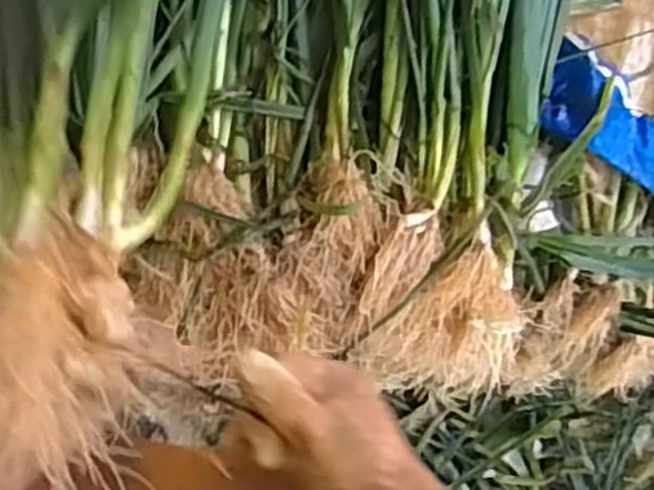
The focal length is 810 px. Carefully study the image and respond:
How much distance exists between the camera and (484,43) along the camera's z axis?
0.698 meters

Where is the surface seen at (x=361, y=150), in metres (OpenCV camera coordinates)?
(0.031, -0.078, 0.674)

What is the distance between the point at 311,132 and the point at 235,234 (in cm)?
11.1

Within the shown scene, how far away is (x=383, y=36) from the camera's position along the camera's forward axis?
2.312 feet

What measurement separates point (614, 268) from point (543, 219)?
0.089 metres

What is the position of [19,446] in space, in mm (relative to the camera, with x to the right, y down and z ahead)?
(-145, 97, 391)

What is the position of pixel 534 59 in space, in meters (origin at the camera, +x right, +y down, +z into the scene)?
(0.191, -0.168, 0.731)

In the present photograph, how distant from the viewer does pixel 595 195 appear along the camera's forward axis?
0.820 metres

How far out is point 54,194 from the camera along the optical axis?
1.448 feet

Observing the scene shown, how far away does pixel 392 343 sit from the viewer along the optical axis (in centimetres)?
74.1

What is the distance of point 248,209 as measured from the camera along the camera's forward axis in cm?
69.6

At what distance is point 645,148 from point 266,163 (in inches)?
14.92

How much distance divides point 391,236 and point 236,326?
0.508 ft

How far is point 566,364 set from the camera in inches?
34.31

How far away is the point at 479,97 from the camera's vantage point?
707 millimetres

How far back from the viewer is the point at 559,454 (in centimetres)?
126.1
